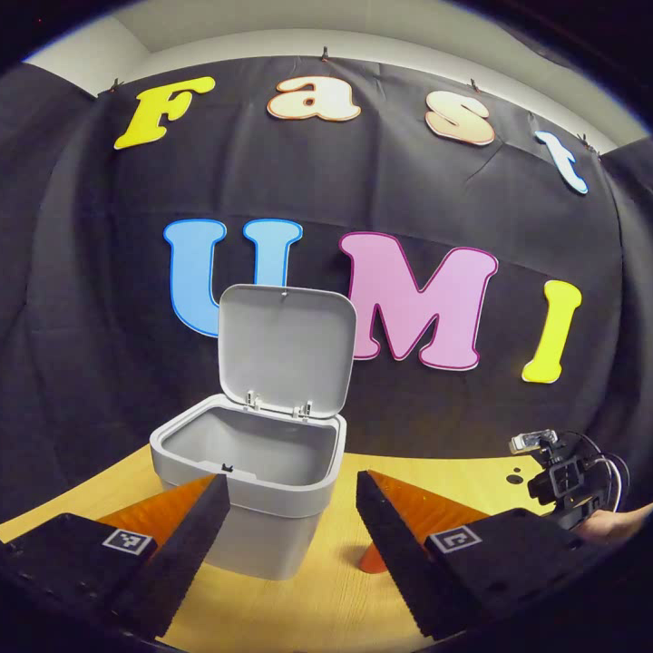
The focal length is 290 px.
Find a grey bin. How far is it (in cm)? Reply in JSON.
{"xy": [246, 436], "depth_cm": 45.4}
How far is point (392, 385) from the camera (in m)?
0.65
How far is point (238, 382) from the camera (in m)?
0.43
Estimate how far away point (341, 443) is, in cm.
32.4
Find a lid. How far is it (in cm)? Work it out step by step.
Location: (287, 325)
Edges: (219, 346), (352, 356)
Size in pixels = √((352 − 219)² + (356 − 346)²) = 133 px
Real size ≈ 19.2 cm
Distance from the camera = focal length × real size / size in pixels = 290 × 19.2 / 133 = 41.9 cm
